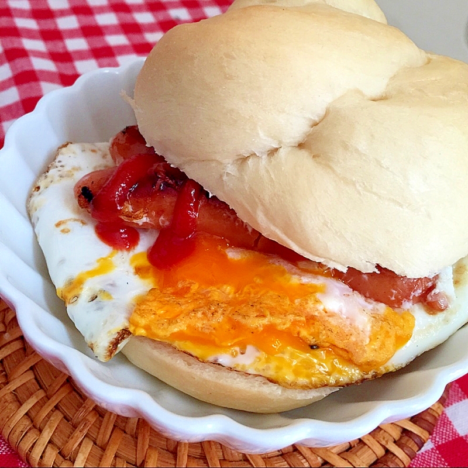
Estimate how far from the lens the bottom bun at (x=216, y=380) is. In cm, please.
approximately 22.6 cm
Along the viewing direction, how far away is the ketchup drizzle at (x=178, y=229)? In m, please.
approximately 0.238 m
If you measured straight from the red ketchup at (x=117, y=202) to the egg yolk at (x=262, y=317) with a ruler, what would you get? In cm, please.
approximately 5.7 cm
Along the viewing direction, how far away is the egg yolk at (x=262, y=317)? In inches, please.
approximately 8.7 in
